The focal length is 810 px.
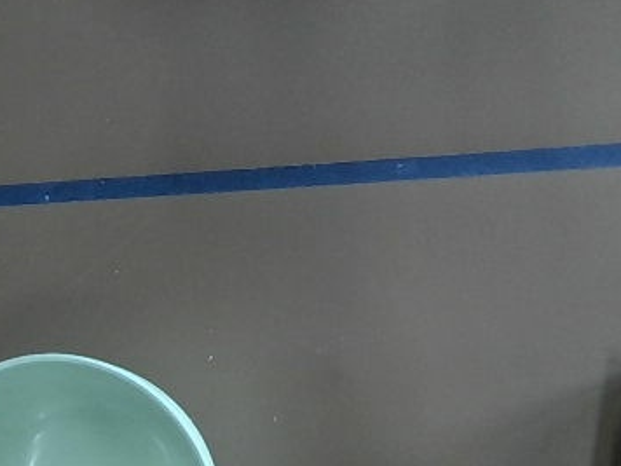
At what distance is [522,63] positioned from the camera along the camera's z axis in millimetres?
358

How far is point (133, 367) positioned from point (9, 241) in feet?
0.275

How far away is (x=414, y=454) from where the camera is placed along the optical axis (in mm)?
355

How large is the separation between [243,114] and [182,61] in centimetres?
3.7

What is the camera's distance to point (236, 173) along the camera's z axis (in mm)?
371

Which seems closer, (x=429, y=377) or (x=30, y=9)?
(x=429, y=377)

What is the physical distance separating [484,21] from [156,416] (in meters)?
0.227

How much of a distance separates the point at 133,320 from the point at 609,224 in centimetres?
21.8

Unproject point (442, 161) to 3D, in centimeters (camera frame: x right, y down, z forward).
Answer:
(5.8, -3.1, 36.1)

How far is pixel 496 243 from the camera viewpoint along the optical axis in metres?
0.356

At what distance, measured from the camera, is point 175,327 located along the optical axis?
1.220 ft

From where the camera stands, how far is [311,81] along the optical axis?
1.212 ft

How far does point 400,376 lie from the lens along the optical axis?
1.173 ft

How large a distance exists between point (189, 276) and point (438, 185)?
12.1cm

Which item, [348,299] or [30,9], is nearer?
[348,299]

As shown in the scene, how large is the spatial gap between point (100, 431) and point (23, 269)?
0.085 metres

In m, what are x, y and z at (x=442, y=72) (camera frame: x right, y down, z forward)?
(0.058, -0.071, 0.362)

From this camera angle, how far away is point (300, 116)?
0.369m

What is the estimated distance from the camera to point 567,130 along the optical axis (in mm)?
355

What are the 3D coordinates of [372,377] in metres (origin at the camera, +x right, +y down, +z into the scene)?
(0.028, 0.065, 0.359)
